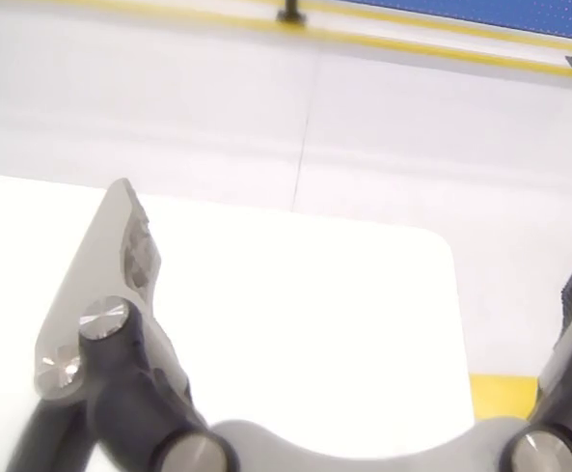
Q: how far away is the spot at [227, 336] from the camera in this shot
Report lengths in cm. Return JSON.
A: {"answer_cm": 42}
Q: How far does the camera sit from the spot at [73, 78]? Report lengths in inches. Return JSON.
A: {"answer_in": 65}
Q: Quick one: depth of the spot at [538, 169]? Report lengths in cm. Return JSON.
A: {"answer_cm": 144}
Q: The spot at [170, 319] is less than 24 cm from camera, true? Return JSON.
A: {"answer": false}
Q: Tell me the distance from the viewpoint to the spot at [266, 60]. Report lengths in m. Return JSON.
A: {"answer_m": 1.76}
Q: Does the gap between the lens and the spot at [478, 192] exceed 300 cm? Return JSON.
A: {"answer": false}
